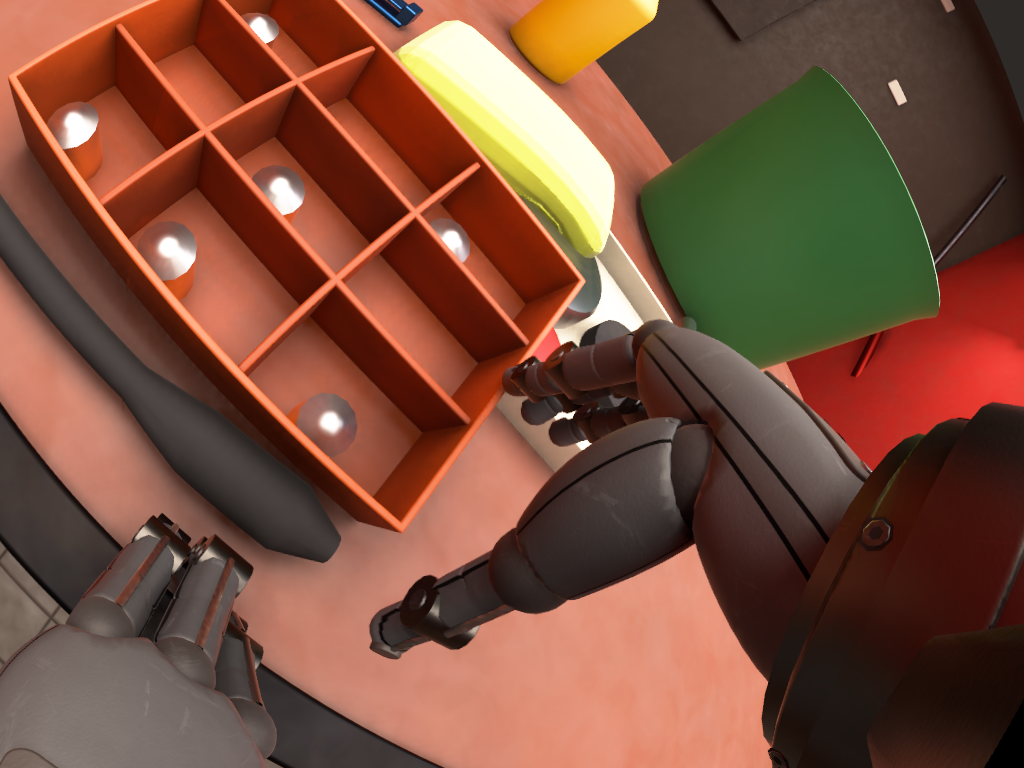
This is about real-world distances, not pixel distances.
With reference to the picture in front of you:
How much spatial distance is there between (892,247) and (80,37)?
0.593m

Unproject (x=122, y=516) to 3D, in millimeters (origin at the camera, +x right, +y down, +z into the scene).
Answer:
(-127, 43, 123)

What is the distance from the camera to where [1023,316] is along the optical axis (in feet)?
4.352

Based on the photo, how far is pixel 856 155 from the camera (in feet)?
1.180

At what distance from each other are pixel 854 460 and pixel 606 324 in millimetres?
301

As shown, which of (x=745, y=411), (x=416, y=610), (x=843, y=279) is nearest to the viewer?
(x=745, y=411)

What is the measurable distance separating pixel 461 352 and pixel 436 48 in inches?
8.15

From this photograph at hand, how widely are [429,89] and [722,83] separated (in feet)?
7.469

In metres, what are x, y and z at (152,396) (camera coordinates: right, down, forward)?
(-0.113, 0.004, 0.127)

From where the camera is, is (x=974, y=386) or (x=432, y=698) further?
(x=974, y=386)

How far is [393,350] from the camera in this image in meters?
0.168

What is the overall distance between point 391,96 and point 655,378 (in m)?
0.183

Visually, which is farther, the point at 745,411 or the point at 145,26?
the point at 145,26

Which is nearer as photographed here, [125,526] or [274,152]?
[125,526]

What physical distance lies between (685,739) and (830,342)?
452 mm

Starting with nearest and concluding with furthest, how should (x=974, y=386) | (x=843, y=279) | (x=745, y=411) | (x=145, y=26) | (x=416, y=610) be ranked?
(x=745, y=411), (x=416, y=610), (x=145, y=26), (x=843, y=279), (x=974, y=386)

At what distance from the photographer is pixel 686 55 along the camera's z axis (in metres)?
1.860

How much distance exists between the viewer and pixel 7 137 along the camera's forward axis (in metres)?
0.109

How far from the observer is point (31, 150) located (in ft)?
0.382

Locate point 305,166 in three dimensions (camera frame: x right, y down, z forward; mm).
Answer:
(-90, -95, 189)

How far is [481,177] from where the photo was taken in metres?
0.208

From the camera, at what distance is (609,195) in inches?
14.39

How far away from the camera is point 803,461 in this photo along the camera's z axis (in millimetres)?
62
